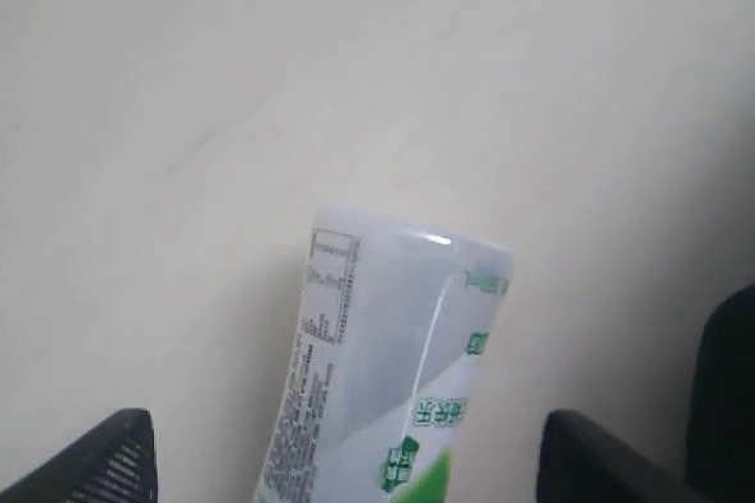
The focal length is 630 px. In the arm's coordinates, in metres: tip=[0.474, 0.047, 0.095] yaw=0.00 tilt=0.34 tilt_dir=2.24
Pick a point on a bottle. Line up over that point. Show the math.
Bottle: pixel (373, 383)
Spot straight below the gripper: (388, 387)
Gap right in the picture: about -0.004 m
Gap up in the picture: about 0.000 m
Picture right, in the arm's axes = (cos(yaw), sin(yaw)) = (cos(0.00), sin(0.00)) = (1.000, 0.000)
Picture up, in the arm's axes = (-sin(yaw), cos(yaw)) = (0.000, 1.000)
Move = gap right * picture right + gap up * picture up = -0.004 * (1.000, 0.000) + 0.000 * (0.000, 1.000) = (-0.004, 0.000) m
New position = tip + move = (0.474, 0.047) + (-0.004, 0.000) = (0.470, 0.047) m
Length of the move = sqrt((-0.004)^2 + 0.000^2) = 0.004 m
Lined up before the move (within 0.02 m)? 0.004 < 0.02, so yes
